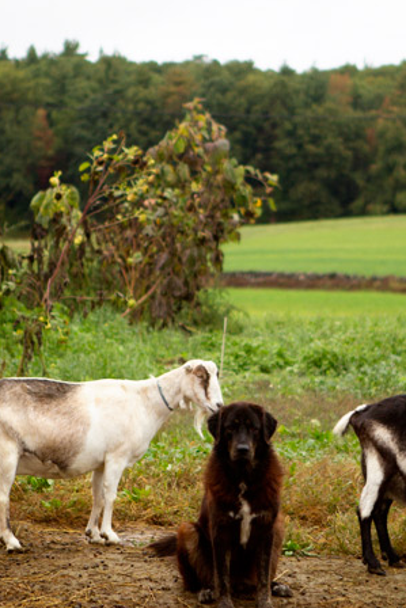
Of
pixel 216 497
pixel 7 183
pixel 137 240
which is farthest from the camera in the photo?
pixel 7 183

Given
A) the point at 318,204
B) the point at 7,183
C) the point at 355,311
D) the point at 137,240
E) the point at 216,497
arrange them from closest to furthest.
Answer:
the point at 216,497 < the point at 137,240 < the point at 355,311 < the point at 7,183 < the point at 318,204

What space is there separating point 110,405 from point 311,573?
5.81 feet

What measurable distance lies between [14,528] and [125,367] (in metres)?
6.63

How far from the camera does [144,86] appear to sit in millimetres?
69666

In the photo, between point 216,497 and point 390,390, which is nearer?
point 216,497

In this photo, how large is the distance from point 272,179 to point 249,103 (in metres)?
55.8

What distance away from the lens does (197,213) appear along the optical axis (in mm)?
19508

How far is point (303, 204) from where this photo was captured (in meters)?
75.6

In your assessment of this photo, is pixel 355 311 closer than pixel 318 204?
Yes

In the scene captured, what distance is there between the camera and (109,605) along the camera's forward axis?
5.91 m

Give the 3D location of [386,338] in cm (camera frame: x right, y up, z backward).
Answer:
(320, -60, -1861)

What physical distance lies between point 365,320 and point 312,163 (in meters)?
53.9

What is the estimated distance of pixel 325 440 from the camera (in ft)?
33.4

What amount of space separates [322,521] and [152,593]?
207 cm

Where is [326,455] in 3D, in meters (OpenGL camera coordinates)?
(1.09, -1.34, -9.43)

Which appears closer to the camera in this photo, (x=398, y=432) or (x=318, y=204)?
(x=398, y=432)

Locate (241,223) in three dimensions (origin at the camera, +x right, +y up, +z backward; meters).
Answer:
(0.76, 1.61, -21.42)

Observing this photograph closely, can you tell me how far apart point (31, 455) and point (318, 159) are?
69886 mm

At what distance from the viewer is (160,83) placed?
70077mm

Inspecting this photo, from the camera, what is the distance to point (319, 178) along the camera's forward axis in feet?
249

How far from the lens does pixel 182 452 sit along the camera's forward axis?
9.61m

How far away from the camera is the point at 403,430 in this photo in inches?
262
